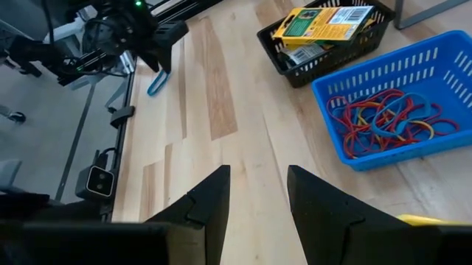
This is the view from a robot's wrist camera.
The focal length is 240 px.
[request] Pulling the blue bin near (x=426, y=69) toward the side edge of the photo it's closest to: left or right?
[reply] right
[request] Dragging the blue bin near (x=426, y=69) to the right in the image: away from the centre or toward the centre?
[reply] away from the centre
